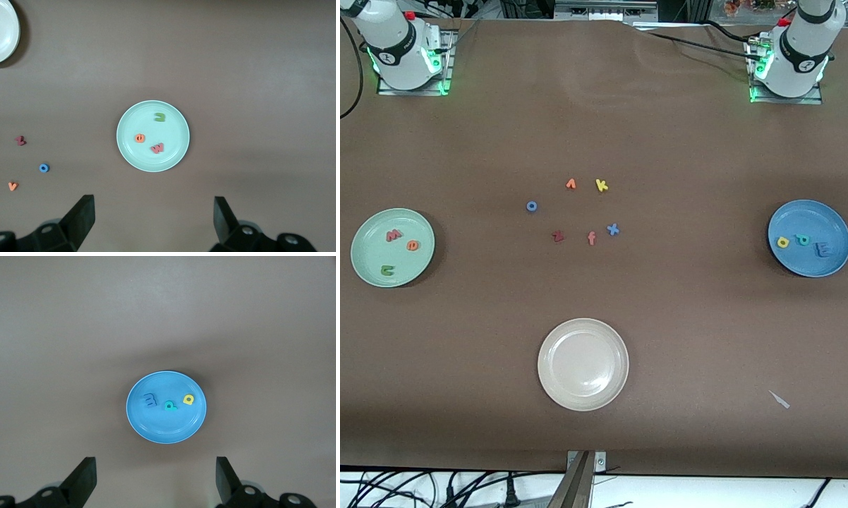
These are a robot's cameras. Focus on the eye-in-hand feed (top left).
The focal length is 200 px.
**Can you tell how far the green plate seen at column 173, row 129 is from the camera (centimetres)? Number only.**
56.9

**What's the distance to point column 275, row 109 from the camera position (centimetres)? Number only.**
56.0

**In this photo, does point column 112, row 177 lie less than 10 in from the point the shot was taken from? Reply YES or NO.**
NO

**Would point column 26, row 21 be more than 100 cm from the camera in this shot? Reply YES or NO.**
NO

